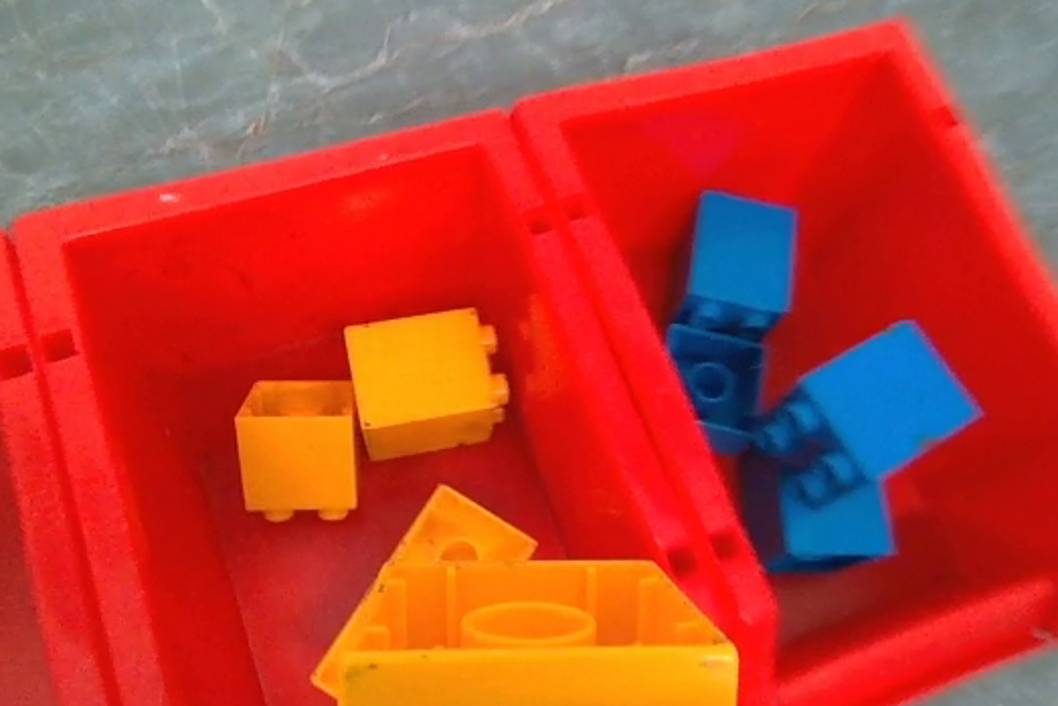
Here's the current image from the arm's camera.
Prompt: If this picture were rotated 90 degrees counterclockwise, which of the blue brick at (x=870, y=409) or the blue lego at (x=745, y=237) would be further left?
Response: The blue lego.

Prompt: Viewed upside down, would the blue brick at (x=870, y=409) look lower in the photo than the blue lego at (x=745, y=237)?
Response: No.

